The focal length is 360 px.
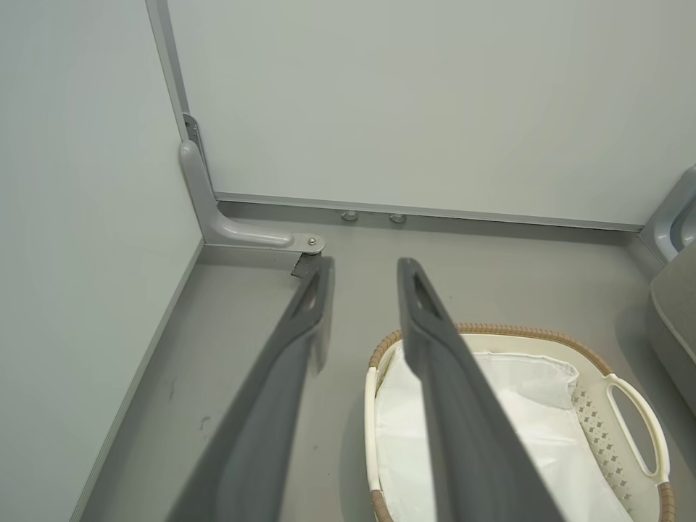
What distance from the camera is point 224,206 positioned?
76.8 cm

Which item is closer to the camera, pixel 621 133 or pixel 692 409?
pixel 692 409

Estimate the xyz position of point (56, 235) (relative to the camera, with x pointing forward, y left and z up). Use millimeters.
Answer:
(290, 240, 21)

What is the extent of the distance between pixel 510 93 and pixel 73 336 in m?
0.65

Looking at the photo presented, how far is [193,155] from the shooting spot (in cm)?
49.8

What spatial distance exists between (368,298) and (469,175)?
0.980 feet

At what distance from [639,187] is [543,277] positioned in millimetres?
258

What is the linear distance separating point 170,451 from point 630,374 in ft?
2.32

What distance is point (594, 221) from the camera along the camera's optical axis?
0.74 metres

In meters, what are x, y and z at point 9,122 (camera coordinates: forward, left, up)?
(0.235, 0.232, 0.095)

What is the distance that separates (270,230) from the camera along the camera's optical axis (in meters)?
0.62

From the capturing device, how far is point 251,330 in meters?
0.58

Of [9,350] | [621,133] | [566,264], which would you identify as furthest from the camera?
[566,264]

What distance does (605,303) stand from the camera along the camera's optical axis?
0.68 meters

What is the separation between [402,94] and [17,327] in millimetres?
546

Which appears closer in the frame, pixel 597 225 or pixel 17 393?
pixel 17 393

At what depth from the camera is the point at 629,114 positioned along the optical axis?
572 mm

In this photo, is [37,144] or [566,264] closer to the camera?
[37,144]

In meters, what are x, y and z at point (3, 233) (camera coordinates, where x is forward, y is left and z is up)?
(0.241, 0.238, 0.019)

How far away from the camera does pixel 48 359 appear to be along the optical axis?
0.29 meters

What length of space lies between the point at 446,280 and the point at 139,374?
523mm

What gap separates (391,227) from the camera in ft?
2.59

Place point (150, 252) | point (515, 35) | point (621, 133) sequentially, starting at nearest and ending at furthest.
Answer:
point (150, 252) < point (515, 35) < point (621, 133)
